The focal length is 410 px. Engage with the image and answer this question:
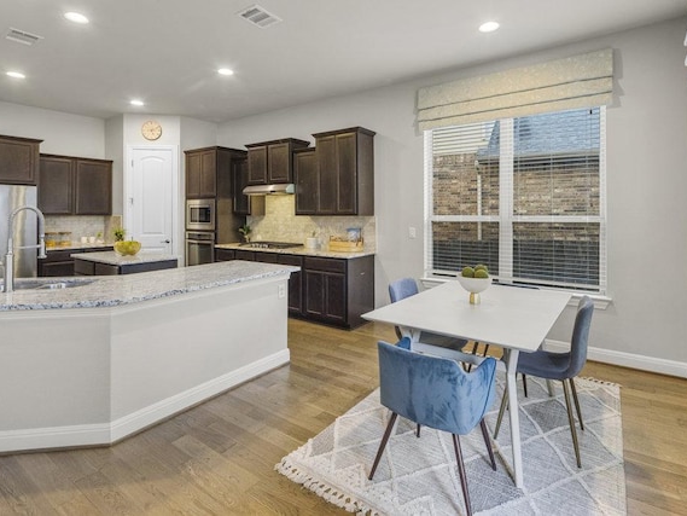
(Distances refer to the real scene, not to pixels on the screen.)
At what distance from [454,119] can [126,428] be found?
4.06m

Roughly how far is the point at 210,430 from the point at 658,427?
9.16ft

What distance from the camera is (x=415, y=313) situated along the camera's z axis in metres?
2.38

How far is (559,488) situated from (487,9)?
10.6ft

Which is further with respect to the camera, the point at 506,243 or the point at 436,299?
the point at 506,243

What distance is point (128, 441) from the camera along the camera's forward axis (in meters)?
2.38

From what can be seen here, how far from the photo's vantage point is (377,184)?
5.11 metres

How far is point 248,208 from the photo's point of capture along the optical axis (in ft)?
20.6

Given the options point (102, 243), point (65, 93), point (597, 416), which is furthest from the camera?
point (102, 243)

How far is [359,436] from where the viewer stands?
2448 millimetres

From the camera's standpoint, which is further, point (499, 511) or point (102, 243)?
point (102, 243)

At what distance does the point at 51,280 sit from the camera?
2915 millimetres

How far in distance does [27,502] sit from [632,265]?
4.47m

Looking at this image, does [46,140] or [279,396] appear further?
[46,140]

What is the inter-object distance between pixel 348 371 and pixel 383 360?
1.69m

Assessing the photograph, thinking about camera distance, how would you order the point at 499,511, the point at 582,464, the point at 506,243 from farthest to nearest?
1. the point at 506,243
2. the point at 582,464
3. the point at 499,511

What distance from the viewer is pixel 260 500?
6.27ft

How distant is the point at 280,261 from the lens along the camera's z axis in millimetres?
5243

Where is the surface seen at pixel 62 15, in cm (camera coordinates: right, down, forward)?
(-223, -192, 322)

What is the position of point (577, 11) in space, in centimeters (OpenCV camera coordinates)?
(180, -190, 321)

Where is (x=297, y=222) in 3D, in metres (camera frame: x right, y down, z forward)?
(-0.66, -0.50, 5.92)

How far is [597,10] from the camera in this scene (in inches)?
126

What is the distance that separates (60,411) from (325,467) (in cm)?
152
